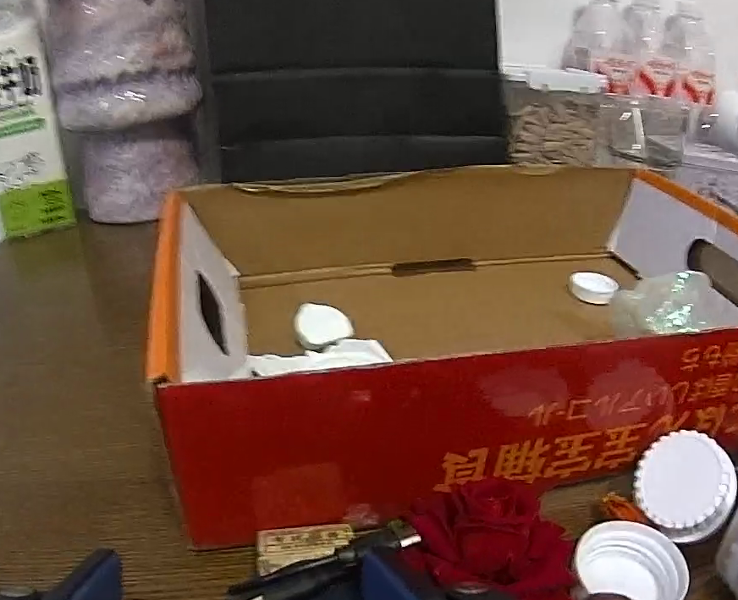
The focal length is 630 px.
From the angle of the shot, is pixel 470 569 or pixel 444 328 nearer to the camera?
pixel 470 569

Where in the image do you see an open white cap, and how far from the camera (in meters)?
(630, 576), 0.177 meters

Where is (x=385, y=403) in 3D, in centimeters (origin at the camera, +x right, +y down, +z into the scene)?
(0.5, 3.0, 18.7)

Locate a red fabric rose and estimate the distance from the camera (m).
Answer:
(494, 538), 0.174 m

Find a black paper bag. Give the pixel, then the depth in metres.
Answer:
(346, 9), 0.511 metres

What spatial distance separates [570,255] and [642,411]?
9.98 inches

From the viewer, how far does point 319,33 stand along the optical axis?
51.7 cm

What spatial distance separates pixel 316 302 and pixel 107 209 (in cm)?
28.3

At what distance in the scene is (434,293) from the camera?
398 mm

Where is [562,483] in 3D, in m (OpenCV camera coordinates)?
(0.076, 0.066, 0.227)

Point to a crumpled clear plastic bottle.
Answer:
[668, 301]

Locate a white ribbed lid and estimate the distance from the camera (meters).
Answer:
[685, 487], 0.203 meters

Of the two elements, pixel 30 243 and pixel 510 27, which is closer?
pixel 30 243

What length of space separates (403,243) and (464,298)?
58mm

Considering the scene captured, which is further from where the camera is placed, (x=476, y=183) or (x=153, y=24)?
(x=153, y=24)

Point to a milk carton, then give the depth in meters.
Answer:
[16, 119], 0.506 meters

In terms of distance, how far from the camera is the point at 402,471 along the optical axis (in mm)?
202

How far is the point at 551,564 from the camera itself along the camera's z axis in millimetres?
174

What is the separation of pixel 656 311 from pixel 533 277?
0.534ft

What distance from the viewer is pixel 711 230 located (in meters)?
0.365

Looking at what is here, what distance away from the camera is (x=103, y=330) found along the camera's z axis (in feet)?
1.188

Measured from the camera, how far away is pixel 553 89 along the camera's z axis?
0.553m

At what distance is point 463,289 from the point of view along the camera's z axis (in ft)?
1.325
